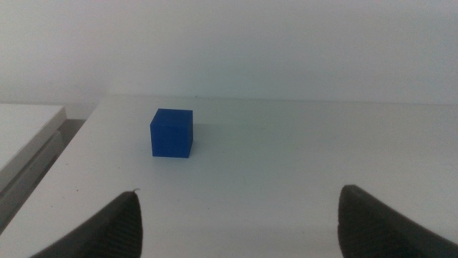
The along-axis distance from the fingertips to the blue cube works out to 30.2 centimetres.
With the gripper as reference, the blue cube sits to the left.
